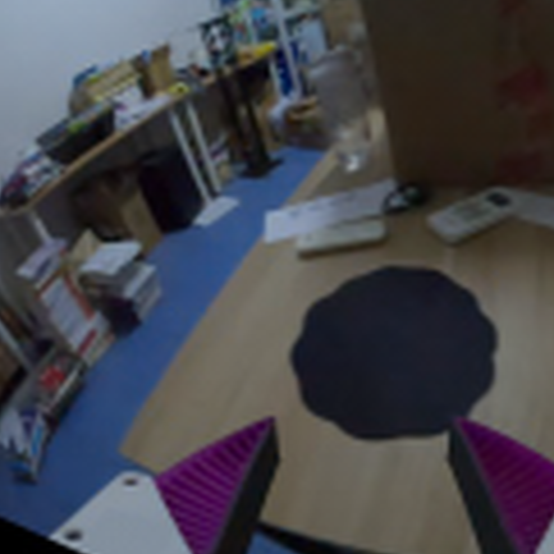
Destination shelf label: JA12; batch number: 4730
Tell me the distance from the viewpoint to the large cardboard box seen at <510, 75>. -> Approx. 1.4 ft.
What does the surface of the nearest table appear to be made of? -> It appears to be made of light-coloured wood or a wood-effect laminate.
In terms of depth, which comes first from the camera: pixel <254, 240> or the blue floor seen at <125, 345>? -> The blue floor seen at <125, 345>.
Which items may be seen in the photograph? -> Tables, a dark scalloped mat, a clear container, papers, boxes and gripper fingers.
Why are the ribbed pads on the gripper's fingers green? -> The ribbed pads on the gripper's fingers are not green; they are magenta.
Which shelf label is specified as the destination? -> Shelf label JA12.
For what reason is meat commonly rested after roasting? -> Resting allows the juices to redistribute, so that less liquid is lost when the meat is carved.
